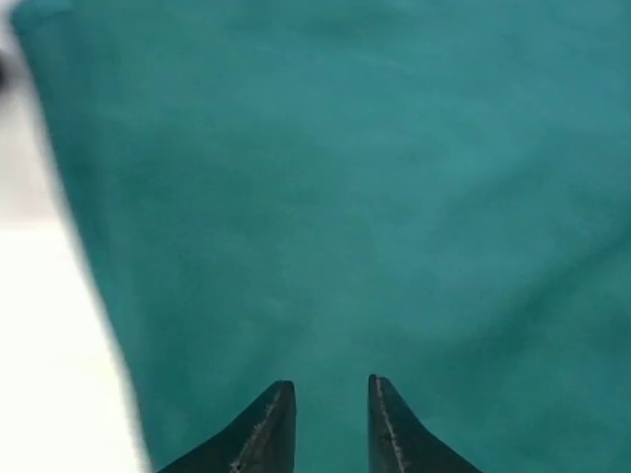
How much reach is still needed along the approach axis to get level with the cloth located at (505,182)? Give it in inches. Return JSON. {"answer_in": 3.4}
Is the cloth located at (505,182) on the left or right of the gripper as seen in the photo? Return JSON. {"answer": "right"}
